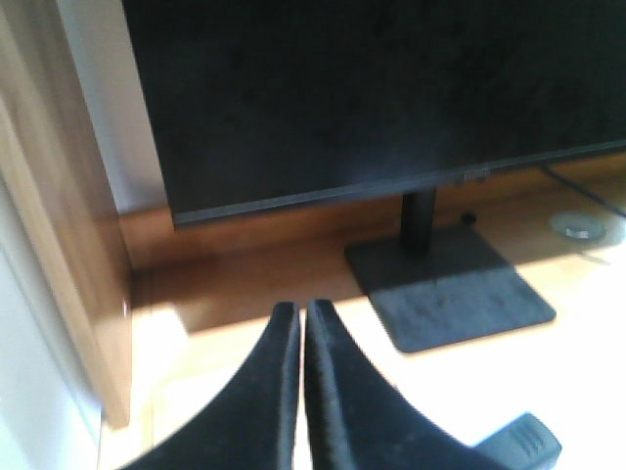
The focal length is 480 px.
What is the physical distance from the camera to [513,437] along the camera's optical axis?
0.995 ft

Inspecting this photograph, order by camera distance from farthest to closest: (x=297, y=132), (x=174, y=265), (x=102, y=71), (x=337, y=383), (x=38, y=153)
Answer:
(x=174, y=265) > (x=102, y=71) > (x=297, y=132) > (x=38, y=153) > (x=337, y=383)

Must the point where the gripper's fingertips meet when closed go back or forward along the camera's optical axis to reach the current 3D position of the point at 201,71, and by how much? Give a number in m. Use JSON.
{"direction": "forward", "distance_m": 0.220}

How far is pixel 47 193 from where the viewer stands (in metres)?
0.310

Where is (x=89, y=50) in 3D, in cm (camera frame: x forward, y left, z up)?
(48.3, 20.9, 16.6)

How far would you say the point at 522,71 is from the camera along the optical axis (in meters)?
0.399

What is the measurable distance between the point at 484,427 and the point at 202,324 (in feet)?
0.950

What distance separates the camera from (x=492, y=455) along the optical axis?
0.299m

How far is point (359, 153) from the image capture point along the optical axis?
399mm

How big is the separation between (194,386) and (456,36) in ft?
1.234

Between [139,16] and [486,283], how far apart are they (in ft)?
1.427

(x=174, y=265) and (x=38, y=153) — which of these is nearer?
(x=38, y=153)

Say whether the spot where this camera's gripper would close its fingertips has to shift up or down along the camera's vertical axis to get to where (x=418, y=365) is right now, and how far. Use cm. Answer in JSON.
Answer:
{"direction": "down", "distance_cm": 11.0}

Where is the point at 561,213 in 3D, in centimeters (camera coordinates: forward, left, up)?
(66.1, -35.8, 0.4)

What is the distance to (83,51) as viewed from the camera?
1.582 feet

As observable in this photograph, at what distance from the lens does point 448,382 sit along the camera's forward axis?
1.437ft

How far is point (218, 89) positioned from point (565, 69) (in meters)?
0.290

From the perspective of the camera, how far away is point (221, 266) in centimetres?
60.7

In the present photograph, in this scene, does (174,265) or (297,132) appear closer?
(297,132)

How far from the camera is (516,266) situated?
1.878ft

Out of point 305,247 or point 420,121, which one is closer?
point 420,121

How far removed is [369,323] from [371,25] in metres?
0.296

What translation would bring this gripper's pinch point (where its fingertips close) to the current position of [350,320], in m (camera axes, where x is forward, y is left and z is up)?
(0.393, -0.054, -0.080)

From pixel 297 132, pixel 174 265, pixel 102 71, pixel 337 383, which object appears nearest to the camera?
pixel 337 383

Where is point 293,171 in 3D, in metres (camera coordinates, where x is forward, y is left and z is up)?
(0.393, 0.005, 0.037)

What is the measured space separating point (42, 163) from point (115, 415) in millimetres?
223

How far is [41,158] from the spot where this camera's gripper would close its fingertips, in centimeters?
25.9
